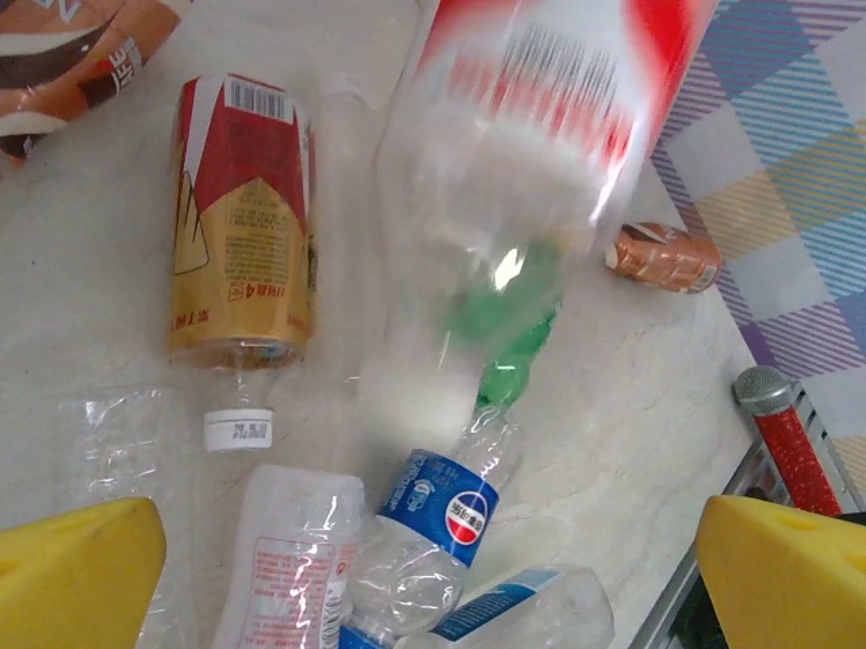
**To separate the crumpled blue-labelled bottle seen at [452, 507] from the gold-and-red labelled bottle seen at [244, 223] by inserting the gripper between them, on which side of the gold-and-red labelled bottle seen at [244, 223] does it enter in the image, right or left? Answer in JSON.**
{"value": "right"}

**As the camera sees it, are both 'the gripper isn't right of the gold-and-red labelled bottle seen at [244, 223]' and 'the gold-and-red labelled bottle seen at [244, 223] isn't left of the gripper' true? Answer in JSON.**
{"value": "no"}

